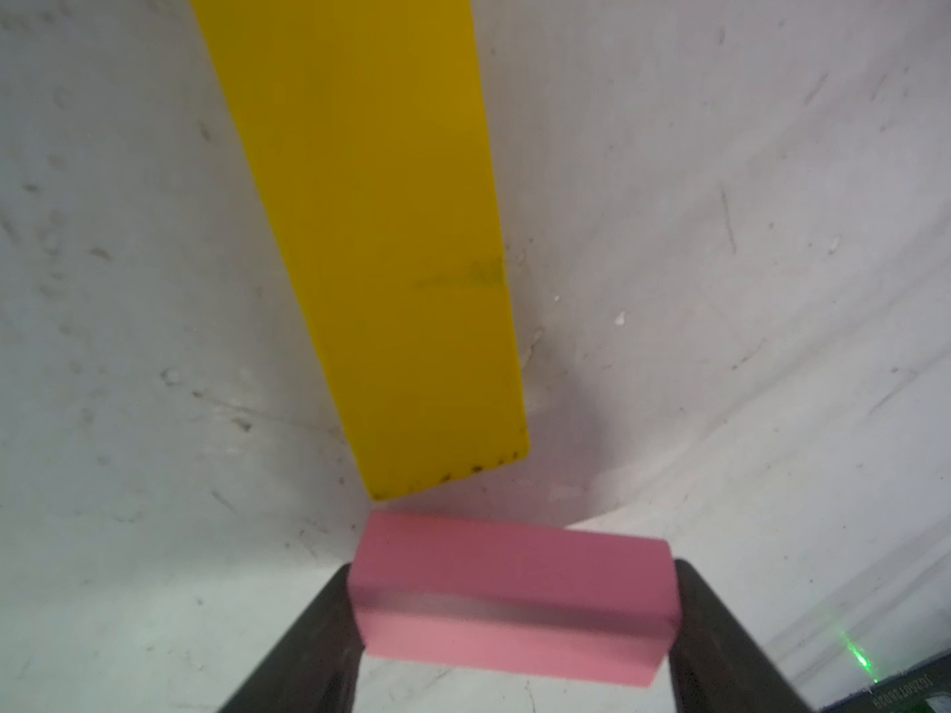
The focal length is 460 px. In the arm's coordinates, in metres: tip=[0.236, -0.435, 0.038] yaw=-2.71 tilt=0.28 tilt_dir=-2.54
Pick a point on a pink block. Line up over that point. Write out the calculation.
Pink block: pixel (511, 597)
Where the gripper would land: (517, 588)
Gap right in the picture ≈ -0.004 m
Gap up in the picture ≈ 0.010 m
Picture right, in the arm's axes = (cos(yaw), sin(yaw)) = (cos(-2.71), sin(-2.71)) = (-0.908, -0.418)
Picture up, in the arm's axes = (-sin(yaw), cos(yaw)) = (0.418, -0.908)
Move = gap right * picture right + gap up * picture up = -0.004 * (-0.908, -0.418) + 0.010 * (0.418, -0.908) = (0.008, -0.007) m
Target = tip + move = (0.236, -0.435) + (0.008, -0.007) = (0.244, -0.442) m
Length of the move = sqrt(0.008^2 + (-0.007)^2) = 0.011 m
Lined up to begin with (within 0.02 m)? 0.011 < 0.02, so yes
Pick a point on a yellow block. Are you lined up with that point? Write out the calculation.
Yellow block: pixel (371, 213)
Where the gripper would land: (517, 588)
Gap right in the picture ≈ -0.020 m
Gap up in the picture ≈ 0.073 m
Picture right, in the arm's axes = (cos(yaw), sin(yaw)) = (cos(-2.71), sin(-2.71)) = (-0.908, -0.418)
Picture up, in the arm's axes = (-sin(yaw), cos(yaw)) = (0.418, -0.908)
Move = gap right * picture right + gap up * picture up = -0.020 * (-0.908, -0.418) + 0.073 * (0.418, -0.908) = (0.049, -0.058) m
Target = tip + move = (0.236, -0.435) + (0.049, -0.058) = (0.285, -0.493) m
Length of the move = sqrt(0.049^2 + (-0.058)^2) = 0.076 m
Lined up (within 0.02 m)? 0.076 >= 0.02, so no
